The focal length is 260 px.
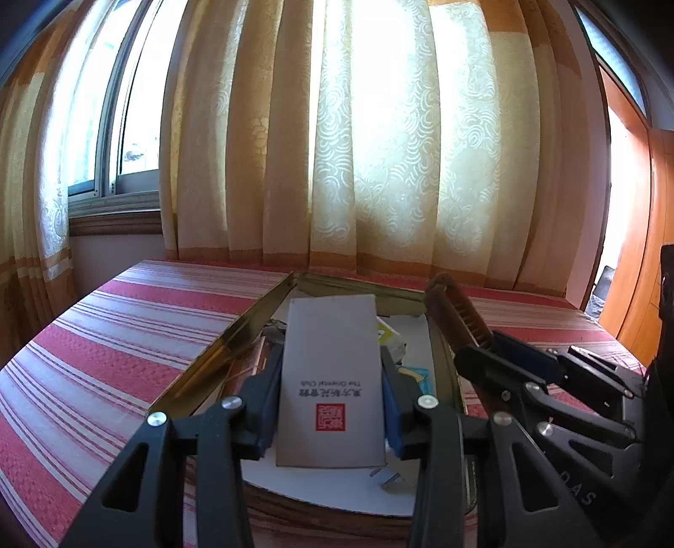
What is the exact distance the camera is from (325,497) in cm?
12.2

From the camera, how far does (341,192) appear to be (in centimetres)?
43.2

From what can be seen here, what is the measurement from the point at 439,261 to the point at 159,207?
2.134 ft

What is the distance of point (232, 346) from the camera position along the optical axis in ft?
0.717

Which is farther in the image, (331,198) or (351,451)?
(331,198)

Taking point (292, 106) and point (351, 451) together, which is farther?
point (292, 106)

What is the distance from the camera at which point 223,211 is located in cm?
45.2

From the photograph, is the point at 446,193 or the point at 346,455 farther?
the point at 446,193

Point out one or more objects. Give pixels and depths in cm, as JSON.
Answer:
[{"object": "tin", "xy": [252, 320], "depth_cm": 25.7}]

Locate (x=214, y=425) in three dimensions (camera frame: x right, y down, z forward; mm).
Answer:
(-35, 42, 64)

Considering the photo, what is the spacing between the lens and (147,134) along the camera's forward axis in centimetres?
104.2

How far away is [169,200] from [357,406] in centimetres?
54.6

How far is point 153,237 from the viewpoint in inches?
19.93

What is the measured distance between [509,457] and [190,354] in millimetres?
278

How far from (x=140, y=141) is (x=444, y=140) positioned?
5.315 feet

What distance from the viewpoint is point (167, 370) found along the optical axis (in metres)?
0.211

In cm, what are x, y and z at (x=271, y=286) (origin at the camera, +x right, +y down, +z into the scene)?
(-9.8, -0.4, 42.8)

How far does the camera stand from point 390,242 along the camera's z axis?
495 mm
